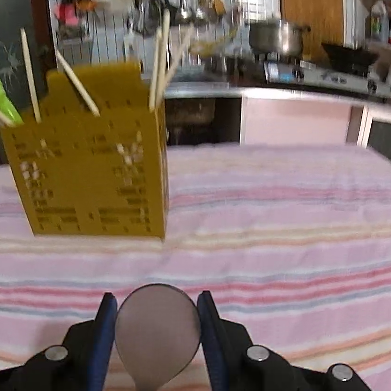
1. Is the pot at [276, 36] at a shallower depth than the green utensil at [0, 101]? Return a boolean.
False
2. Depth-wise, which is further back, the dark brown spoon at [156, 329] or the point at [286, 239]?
point at [286, 239]
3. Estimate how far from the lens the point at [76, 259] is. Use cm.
25.0
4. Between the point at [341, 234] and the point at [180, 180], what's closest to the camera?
point at [341, 234]
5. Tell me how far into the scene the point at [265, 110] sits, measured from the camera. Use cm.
106.2
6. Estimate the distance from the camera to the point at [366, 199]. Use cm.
34.3
